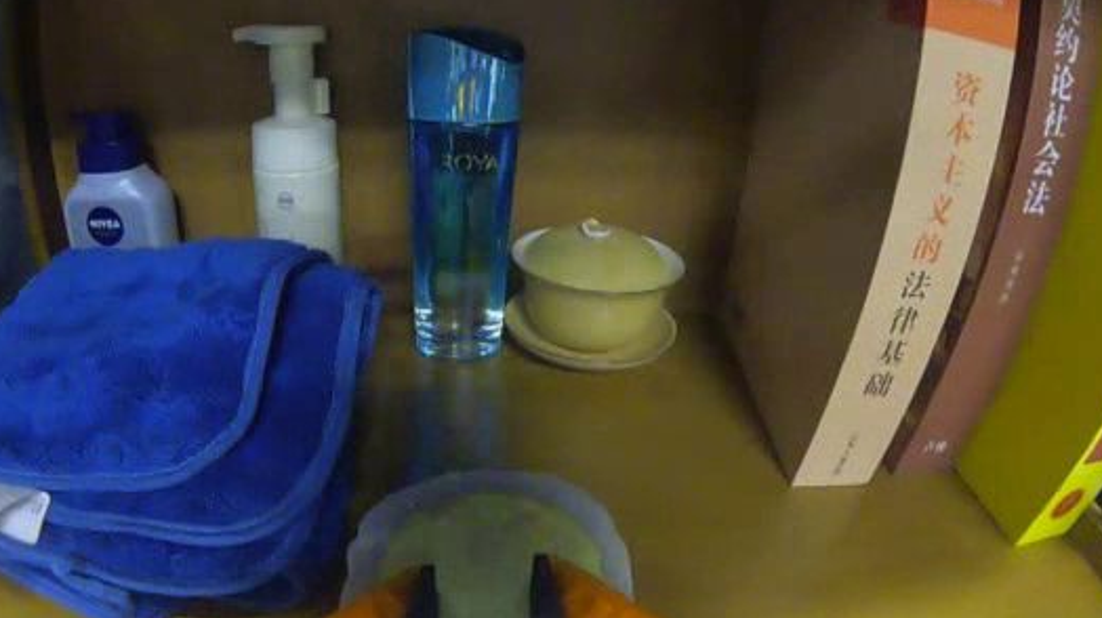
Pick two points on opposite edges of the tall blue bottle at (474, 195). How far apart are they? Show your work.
True size ≈ 5.0 cm
Opposite edges: (408, 190), (513, 198)
Size in the image = √((513 - 408)² + (198 - 190)²) = 105 px
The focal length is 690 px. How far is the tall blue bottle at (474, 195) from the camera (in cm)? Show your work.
Distance = focal length × true size / size in the image = 690 × 5.0 / 105 = 32.9 cm
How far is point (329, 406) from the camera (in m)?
0.223
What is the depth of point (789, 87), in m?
0.297
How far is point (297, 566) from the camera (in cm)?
19.7
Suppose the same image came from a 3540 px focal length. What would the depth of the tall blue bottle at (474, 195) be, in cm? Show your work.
Distance = focal length × true size / size in the image = 3540 × 5.0 / 105 = 168.6 cm
